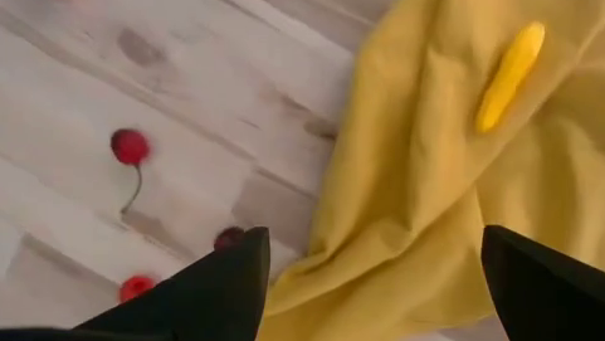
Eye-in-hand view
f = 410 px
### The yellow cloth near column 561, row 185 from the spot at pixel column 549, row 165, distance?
1.5cm

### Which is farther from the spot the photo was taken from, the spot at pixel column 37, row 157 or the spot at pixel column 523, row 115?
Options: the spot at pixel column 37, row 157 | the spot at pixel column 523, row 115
the spot at pixel column 37, row 157

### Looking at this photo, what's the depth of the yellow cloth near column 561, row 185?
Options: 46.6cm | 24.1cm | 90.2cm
24.1cm

